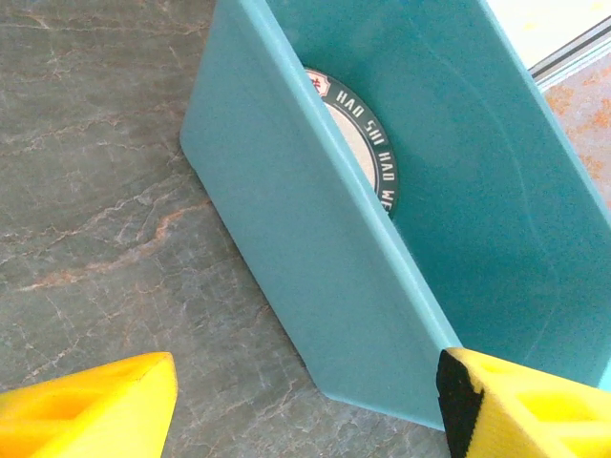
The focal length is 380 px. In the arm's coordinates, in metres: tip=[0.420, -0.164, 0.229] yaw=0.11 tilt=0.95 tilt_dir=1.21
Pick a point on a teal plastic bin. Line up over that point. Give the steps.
Teal plastic bin: pixel (489, 261)
Going straight down, the gripper lands at: (149, 372)
Offset right in the image: about 0.282 m
Offset up in the image: about 0.097 m
Image right, in the arm's axes = (cos(yaw), sin(yaw)) = (cos(0.11), sin(0.11)) = (0.994, 0.110)
Image up, in the arm's axes = (-sin(yaw), cos(yaw)) = (-0.110, 0.994)
Move = offset right * image right + offset up * image up = 0.282 * (0.994, 0.110) + 0.097 * (-0.110, 0.994) = (0.270, 0.127) m
Target = tip + move = (0.420, -0.164) + (0.270, 0.127) = (0.690, -0.037) m
Length of the move = sqrt(0.270^2 + 0.127^2) = 0.298 m
Lined up before the move (within 0.02 m)? 0.298 >= 0.02, so no
